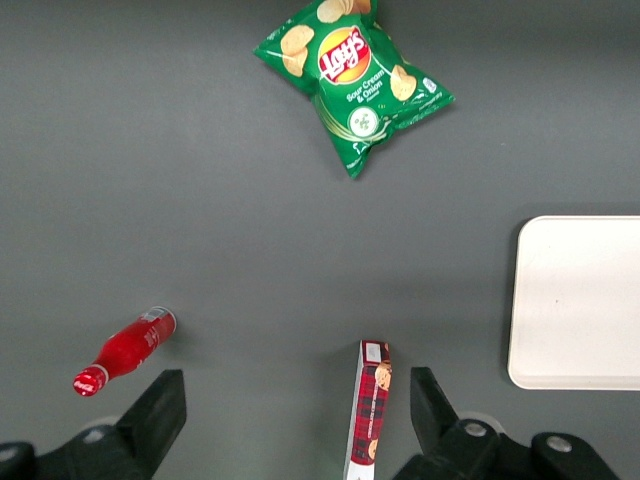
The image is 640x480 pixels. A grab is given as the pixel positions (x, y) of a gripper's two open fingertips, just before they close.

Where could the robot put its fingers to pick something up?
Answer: [[94, 355], [114, 384]]

